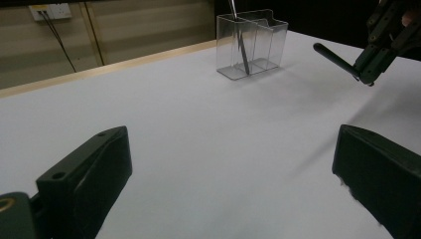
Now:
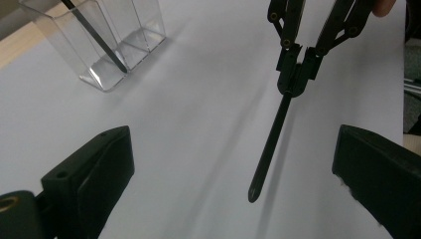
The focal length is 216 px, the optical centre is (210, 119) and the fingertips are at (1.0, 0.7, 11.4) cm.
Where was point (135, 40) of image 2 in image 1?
[260, 62]
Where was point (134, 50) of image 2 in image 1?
[255, 67]
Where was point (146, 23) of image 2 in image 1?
[272, 55]
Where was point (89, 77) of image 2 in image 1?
[222, 71]
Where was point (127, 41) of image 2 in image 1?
[254, 62]
